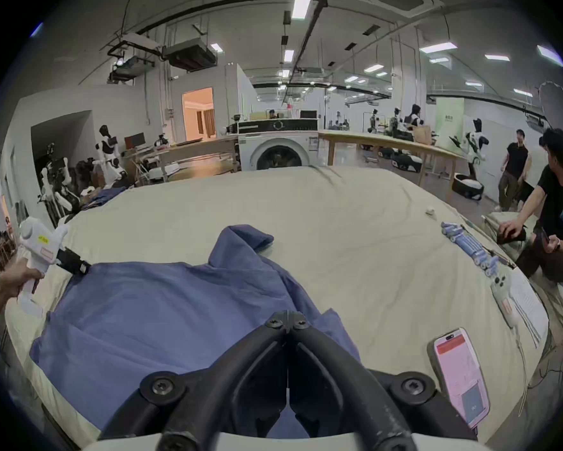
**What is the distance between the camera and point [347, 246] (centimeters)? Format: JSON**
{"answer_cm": 34.7}

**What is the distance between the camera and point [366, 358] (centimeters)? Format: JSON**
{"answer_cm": 16.4}

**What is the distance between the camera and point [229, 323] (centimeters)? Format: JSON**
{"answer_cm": 21.6}

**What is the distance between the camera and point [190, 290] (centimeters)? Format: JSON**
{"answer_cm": 26.1}

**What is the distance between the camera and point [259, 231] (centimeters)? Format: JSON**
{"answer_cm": 33.7}

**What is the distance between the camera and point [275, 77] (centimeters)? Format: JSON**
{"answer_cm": 579.8}

